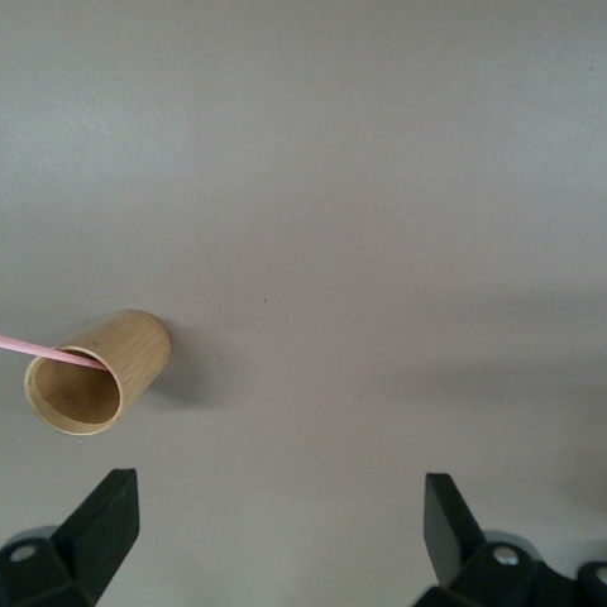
What is the forward (approach-axis) distance from the jaw tips to the chopstick at column 12, row 344?
[A] 1.9 in
[B] 14.1 in
[C] 3.7 in
[D] 7.2 in
Answer: D
Which direction and how far sideways to align the fingertips with the chopstick at column 12, row 344?
[A] left 8.0 in
[B] right 8.0 in
Answer: A
The chopstick at column 12, row 344: how far above or below the gripper axis, as the wrist camera sees it?
Answer: up 0.4 in
